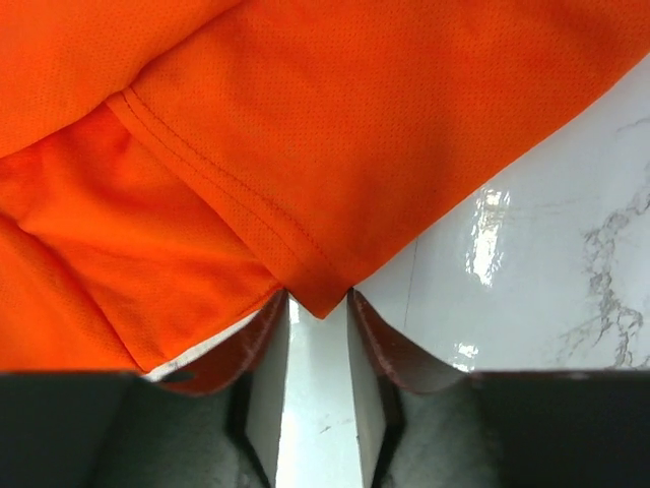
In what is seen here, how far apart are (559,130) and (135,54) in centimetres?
13.8

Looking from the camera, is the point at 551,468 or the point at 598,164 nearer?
the point at 551,468

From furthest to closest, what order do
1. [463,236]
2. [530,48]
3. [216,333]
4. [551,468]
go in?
[216,333], [463,236], [530,48], [551,468]

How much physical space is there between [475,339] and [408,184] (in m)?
0.06

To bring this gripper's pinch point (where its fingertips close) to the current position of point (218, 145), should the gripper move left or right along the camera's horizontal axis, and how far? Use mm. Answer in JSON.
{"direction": "left", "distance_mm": 35}

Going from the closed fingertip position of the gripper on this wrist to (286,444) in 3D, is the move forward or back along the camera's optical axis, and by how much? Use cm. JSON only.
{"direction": "forward", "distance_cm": 2.6}

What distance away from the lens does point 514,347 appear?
0.14 meters

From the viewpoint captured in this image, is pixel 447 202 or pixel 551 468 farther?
pixel 447 202

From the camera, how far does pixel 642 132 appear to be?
119mm

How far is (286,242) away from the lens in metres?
0.14

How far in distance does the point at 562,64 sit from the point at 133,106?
14.0 cm

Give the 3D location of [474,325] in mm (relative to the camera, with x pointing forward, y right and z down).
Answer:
(144, 55, 29)

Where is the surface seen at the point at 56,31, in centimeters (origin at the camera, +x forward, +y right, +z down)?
(12.9, -8.8, -7.0)

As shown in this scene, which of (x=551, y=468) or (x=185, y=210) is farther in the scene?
(x=185, y=210)

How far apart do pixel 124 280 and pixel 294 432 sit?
0.10 m

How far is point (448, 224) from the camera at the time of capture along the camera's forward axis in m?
0.14

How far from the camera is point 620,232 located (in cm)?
12.7

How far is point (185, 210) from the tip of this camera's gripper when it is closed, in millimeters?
61

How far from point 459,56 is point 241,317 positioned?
0.393 feet

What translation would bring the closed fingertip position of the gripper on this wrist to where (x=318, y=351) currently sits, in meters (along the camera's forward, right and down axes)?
(0.012, 0.000, 0.022)

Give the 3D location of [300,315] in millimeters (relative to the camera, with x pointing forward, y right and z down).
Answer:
(159, -9, 28)

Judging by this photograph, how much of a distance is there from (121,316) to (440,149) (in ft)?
0.47

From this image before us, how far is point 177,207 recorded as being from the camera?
0.15m

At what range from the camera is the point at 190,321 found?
0.16 m

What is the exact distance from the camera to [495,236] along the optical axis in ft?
0.44

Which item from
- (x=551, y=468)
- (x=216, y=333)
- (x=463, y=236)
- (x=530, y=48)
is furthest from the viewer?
(x=216, y=333)

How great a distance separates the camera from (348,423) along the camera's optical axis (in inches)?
6.52
